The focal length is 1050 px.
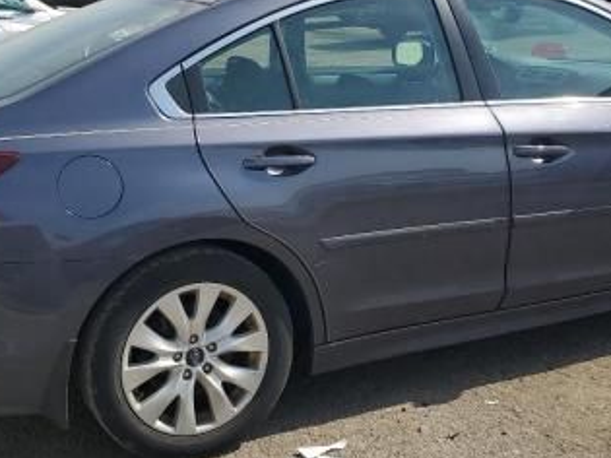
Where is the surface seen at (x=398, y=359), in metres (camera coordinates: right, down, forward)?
(0.39, 0.55, 4.49)

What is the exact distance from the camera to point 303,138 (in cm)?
361

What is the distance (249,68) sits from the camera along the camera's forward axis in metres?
3.65

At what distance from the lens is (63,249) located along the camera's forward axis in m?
3.25

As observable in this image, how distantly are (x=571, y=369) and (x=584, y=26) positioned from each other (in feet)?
4.66

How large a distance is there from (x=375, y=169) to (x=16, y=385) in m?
1.39

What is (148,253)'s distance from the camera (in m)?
3.35

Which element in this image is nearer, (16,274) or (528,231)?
(16,274)

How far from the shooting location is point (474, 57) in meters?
4.04

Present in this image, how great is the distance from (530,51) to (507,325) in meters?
1.11

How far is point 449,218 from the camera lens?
3855mm

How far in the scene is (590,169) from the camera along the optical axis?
163 inches

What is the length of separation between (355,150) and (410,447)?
105 centimetres

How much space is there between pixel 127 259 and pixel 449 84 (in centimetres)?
144

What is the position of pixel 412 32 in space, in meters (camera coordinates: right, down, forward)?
(0.41, -0.75, 4.00)

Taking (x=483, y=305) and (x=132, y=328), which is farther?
(x=483, y=305)

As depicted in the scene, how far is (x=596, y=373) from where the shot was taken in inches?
169

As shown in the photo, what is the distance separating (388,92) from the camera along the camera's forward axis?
389 centimetres

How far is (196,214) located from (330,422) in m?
1.02

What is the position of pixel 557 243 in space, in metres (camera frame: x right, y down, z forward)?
(0.99, 0.06, 4.13)
